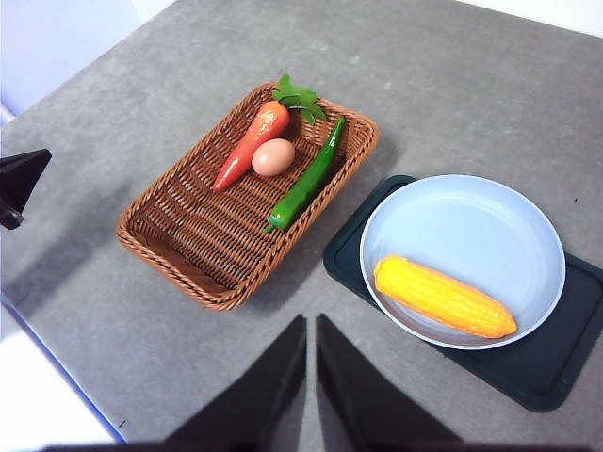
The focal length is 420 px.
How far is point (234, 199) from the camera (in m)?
0.550
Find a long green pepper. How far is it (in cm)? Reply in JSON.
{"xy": [306, 183], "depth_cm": 50.9}
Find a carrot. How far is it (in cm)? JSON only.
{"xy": [251, 145], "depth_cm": 54.4}
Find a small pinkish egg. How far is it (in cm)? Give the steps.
Position in the image: (272, 157)
Endpoints: (251, 165), (294, 151)
Size in the image = √((294 − 251)² + (165 − 151)²) = 45 px
Actual size ≈ 5.7 cm
Depth = focal length × actual size / size in the image = 420 × 5.7 / 45 = 53.2 cm
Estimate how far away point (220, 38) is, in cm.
76.4
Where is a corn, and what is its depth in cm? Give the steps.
Position in the image: (445, 296)
Endpoints: (435, 321), (454, 279)
Size in the image = √((454 − 435)² + (321 − 279)²) = 46 px
Actual size ≈ 4.4 cm
Depth = focal length × actual size / size in the image = 420 × 4.4 / 46 = 40.2 cm
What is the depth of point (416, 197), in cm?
49.3
